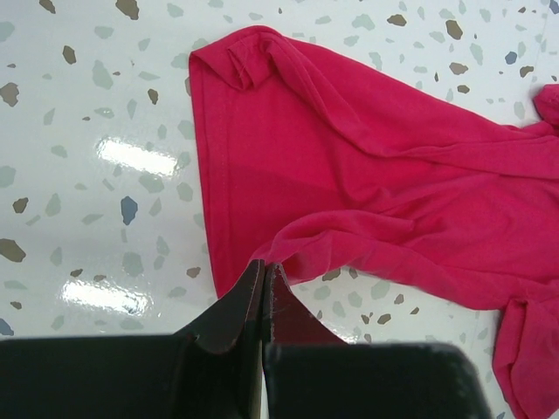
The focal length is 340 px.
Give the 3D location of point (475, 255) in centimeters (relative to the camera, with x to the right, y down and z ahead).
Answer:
(18.4, 4.2, 32.7)

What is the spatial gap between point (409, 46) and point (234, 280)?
0.268 meters

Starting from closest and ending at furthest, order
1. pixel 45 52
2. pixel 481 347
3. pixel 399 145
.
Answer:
1. pixel 45 52
2. pixel 399 145
3. pixel 481 347

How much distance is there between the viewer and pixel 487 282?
1.068ft

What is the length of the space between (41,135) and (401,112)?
0.952 ft

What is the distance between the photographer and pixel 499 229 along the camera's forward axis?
1.081ft

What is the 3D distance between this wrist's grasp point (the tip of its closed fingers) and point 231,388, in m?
0.096

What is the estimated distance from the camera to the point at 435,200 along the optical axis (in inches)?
12.12

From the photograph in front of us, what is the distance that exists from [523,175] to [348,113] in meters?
0.189

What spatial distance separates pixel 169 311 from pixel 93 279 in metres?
0.062

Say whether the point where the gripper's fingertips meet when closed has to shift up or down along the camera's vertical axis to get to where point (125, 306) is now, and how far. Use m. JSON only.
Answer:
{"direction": "down", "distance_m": 0.049}

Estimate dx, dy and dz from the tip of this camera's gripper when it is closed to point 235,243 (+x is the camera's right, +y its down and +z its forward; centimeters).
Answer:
(-3.3, 0.2, 13.1)

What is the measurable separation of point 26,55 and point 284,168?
0.209 meters

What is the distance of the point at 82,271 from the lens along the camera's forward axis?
0.255 meters

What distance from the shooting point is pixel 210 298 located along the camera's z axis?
0.277 meters

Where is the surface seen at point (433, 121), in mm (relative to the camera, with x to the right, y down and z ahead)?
(136, -83, 310)

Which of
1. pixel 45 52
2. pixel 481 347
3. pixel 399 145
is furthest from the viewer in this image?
pixel 481 347

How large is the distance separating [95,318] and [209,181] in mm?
136

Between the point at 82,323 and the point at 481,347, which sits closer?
the point at 82,323

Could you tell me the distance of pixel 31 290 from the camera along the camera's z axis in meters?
0.248

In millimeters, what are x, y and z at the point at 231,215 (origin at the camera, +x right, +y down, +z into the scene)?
(-44, 2, 279)

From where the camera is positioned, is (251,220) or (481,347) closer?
(251,220)

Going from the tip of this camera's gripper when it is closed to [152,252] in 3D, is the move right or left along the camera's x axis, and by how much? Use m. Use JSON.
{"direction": "left", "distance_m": 0.096}

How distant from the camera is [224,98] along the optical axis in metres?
0.278

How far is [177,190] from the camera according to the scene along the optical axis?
271 millimetres

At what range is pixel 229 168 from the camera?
27.9 cm

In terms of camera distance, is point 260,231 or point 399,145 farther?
point 399,145
